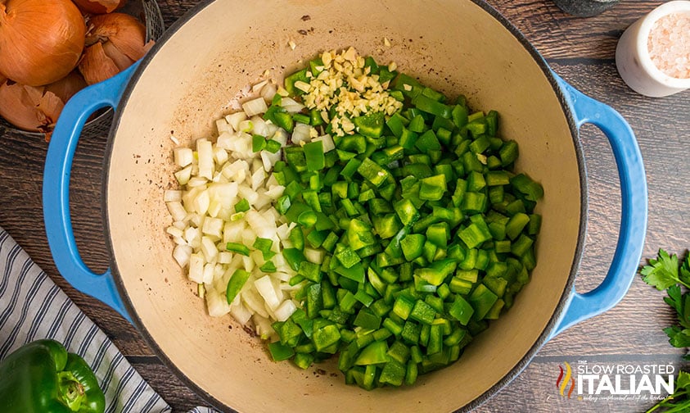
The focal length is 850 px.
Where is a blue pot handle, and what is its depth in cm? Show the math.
Location: (628, 208)
Endpoints: (608, 309), (613, 110)
Size in pixels = √((613 − 608)² + (309 − 110)²) = 199 px
Physical size ≈ 11.3 cm
Distance from the camera = focal length × physical size ÷ size in pixels = 850 × 11.3 ÷ 199 = 48.3 cm
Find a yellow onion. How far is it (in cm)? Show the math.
Location: (112, 46)
Endpoints: (83, 77), (137, 20)
Size in pixels = √((137 − 83)² + (77 − 20)²) = 79 px
Physical size ≈ 4.8 cm
Distance from the camera = focal length × physical size ÷ size in pixels = 850 × 4.8 ÷ 79 = 51.6 cm
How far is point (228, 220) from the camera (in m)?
0.56
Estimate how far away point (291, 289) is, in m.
0.55
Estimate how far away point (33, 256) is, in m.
0.60
